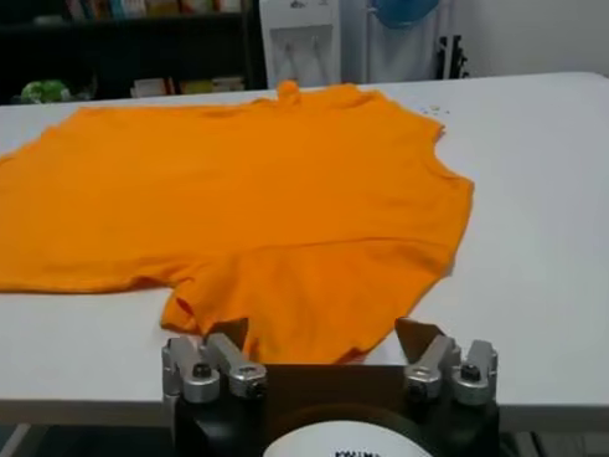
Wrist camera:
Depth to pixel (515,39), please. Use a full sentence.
The depth of pixel (515,39) is 72.0 inches.

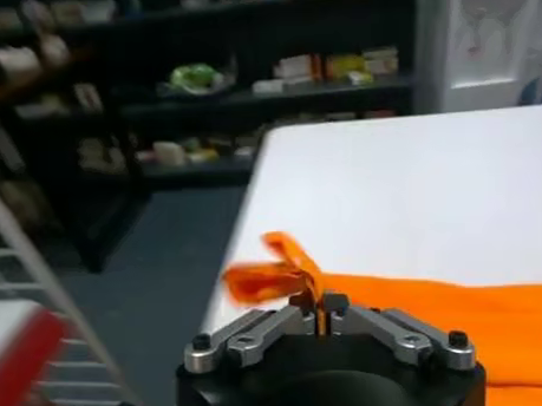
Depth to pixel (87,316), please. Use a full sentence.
The depth of pixel (87,316) is 57.3 inches.

